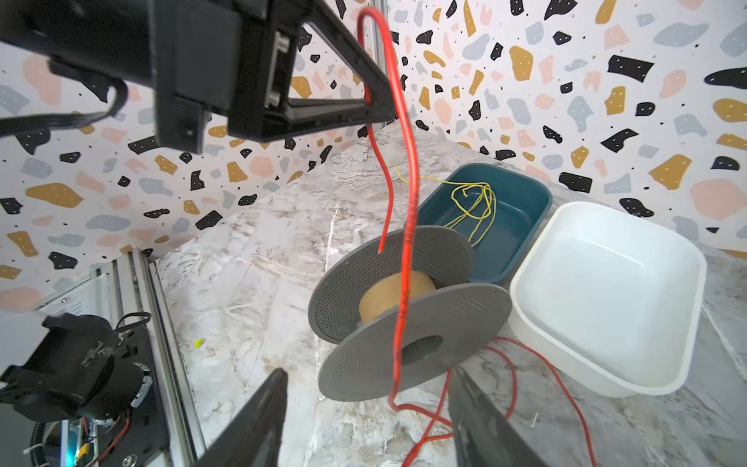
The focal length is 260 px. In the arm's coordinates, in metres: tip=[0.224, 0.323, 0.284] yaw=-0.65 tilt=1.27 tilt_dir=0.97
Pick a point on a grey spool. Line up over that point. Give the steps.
Grey spool: pixel (457, 316)
Spot straight below the gripper: below the picture
Error right in the picture ≈ 0.066 m
Error up in the picture ≈ 0.082 m
Picture right, in the arm's axes = (cos(yaw), sin(yaw)) = (cos(-0.65), sin(-0.65)) = (0.796, -0.605)
Picture up, in the arm's axes = (-sin(yaw), cos(yaw)) = (0.605, 0.796)
Move = error right × picture right + error up × picture up = 0.066 × (0.796, -0.605) + 0.082 × (0.605, 0.796) = (0.102, 0.025) m
New position = tip + move = (0.224, 0.323) + (0.102, 0.025) = (0.326, 0.348) m
Length of the move = √(0.102² + 0.025²) = 0.105 m
Lined up before moving (within 0.02 m)? 0.105 ≥ 0.02, so no
